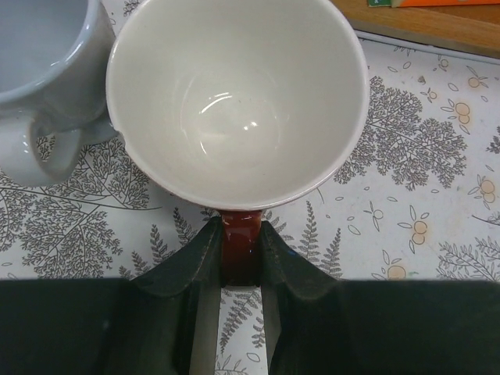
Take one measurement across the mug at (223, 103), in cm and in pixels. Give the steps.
Actual size ≈ 10.7 cm
Edges: (121, 30), (328, 178)
Apparent size = √((328 − 121)² + (178 − 30)²) = 254 px
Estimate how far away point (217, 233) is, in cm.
12.3
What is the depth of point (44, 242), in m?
0.192
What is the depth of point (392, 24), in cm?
21.4
